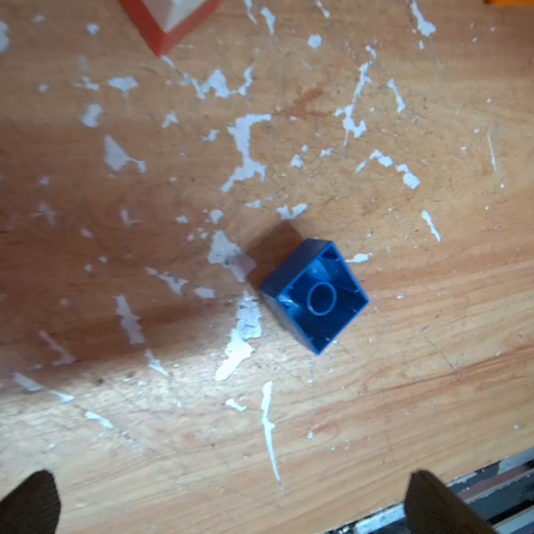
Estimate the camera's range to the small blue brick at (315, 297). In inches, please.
Roughly 5.9 inches from the viewpoint.

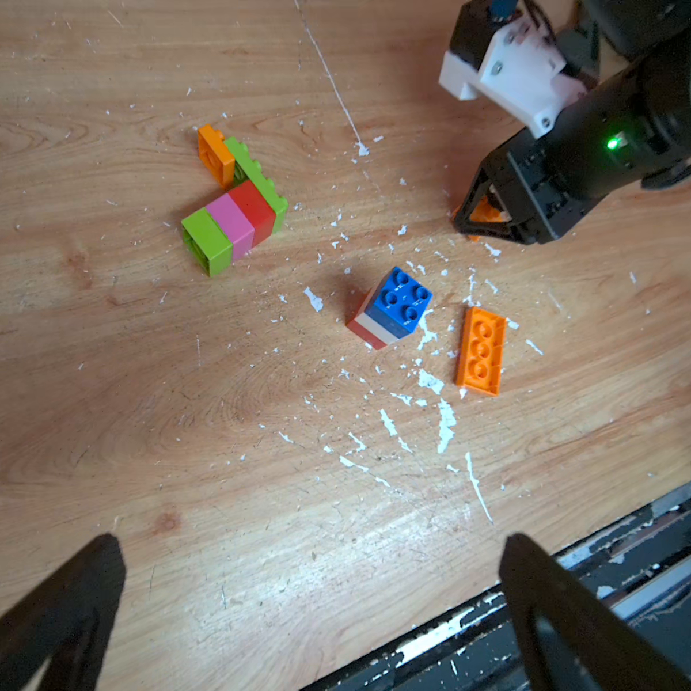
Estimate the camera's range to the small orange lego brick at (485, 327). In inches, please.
Roughly 12.7 inches from the viewpoint.

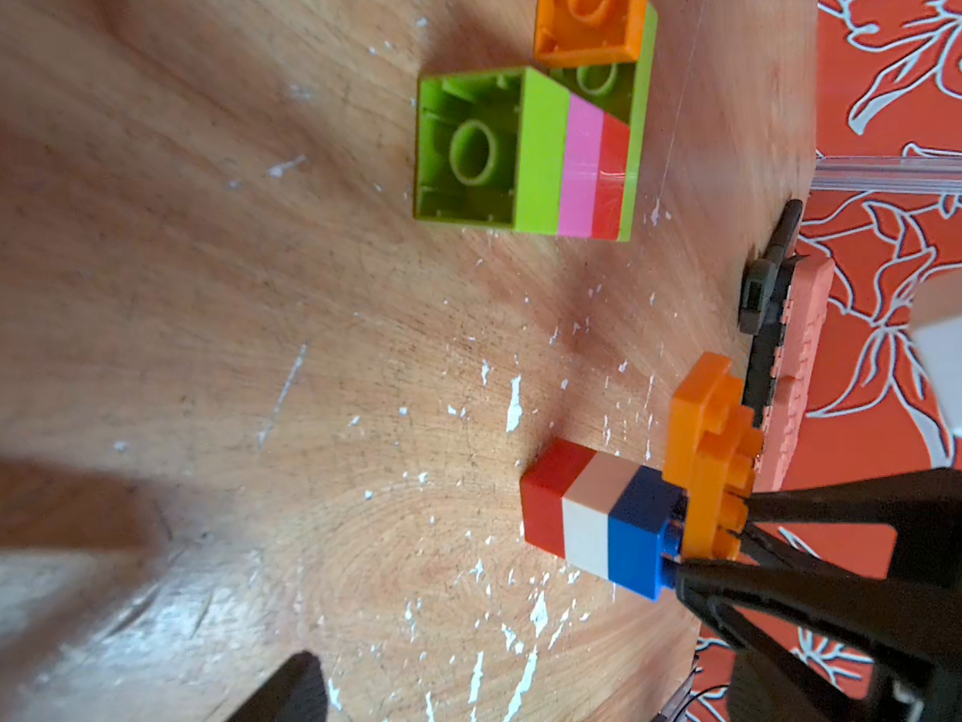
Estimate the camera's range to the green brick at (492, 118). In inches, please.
Roughly 4.7 inches from the viewpoint.

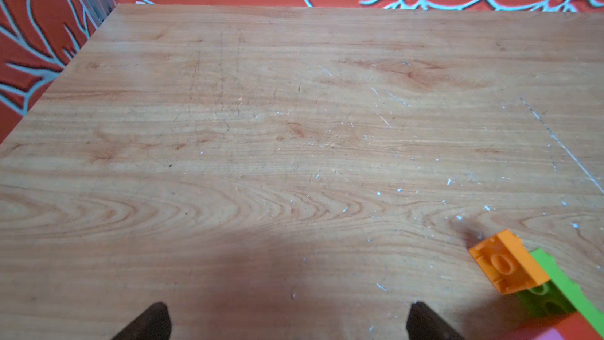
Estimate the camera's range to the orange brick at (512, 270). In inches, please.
Roughly 6.1 inches from the viewpoint.

